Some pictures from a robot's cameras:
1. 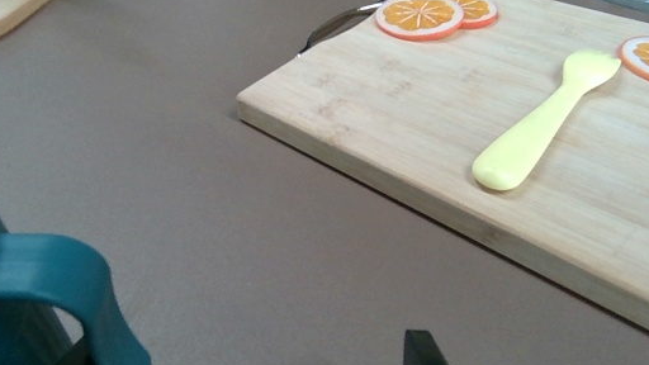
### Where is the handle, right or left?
right

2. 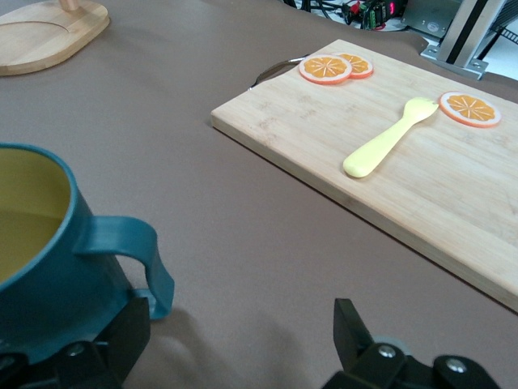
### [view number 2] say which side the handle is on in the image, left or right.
left

